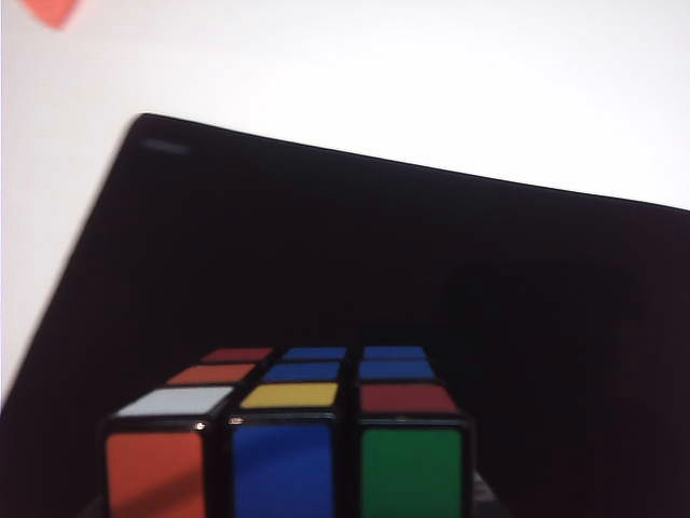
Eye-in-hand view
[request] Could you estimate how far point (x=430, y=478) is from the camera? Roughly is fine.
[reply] 78 millimeters.
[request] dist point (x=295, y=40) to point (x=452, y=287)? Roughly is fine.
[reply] 198 millimeters.
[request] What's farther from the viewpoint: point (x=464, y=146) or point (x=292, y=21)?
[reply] Point (x=292, y=21).
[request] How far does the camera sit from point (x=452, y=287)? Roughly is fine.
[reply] 244 millimeters.
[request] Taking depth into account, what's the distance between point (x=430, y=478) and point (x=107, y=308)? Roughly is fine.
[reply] 288 millimeters.
